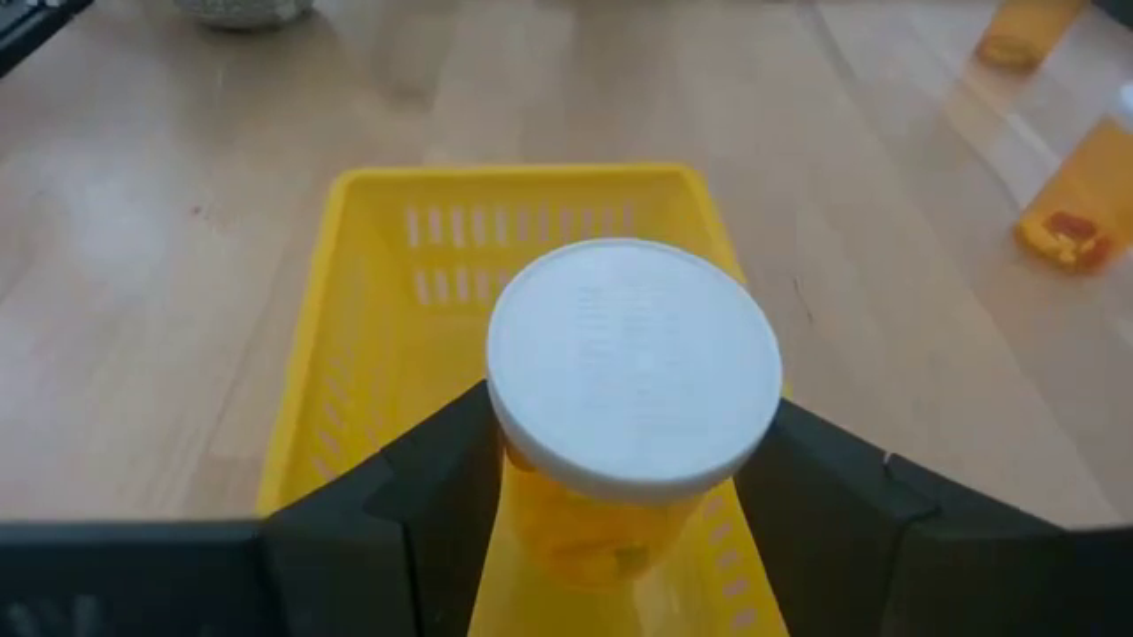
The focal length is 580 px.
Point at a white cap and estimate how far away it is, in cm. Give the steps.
Pixel: (634, 365)
Edge pixels: (489, 370), (781, 370)
Size in the image = 781 - 489 = 292 px
Actual size ≈ 4.2 cm
Distance from the camera = focal length * actual size / size in the image = 580 * 4.2 / 292 = 8.3 cm
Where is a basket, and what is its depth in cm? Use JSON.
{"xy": [431, 236], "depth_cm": 18.4}
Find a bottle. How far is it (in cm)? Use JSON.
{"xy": [1075, 223], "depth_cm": 23.4}
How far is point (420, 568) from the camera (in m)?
0.061
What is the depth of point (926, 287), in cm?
23.0
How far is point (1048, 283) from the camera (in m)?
0.235
